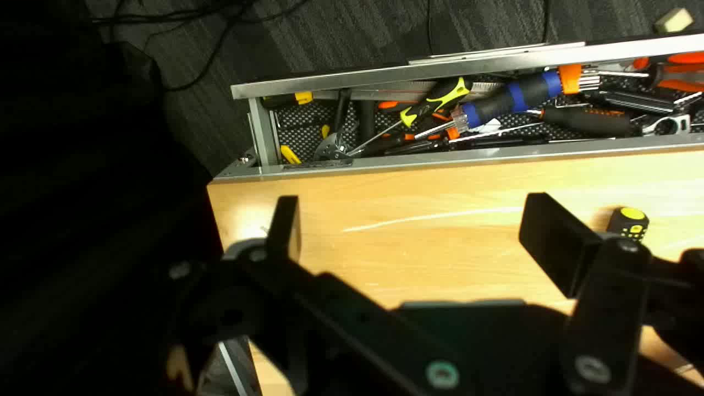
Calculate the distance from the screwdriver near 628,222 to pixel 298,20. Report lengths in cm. roughly 121.3 centimetres
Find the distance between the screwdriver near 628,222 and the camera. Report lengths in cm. I'd say 47.6 centimetres.
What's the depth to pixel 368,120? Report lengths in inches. Maybe 23.0 inches.
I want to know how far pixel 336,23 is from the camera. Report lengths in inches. Looks like 53.5 inches.
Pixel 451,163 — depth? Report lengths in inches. About 20.9 inches from the camera.
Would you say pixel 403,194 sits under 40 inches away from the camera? Yes
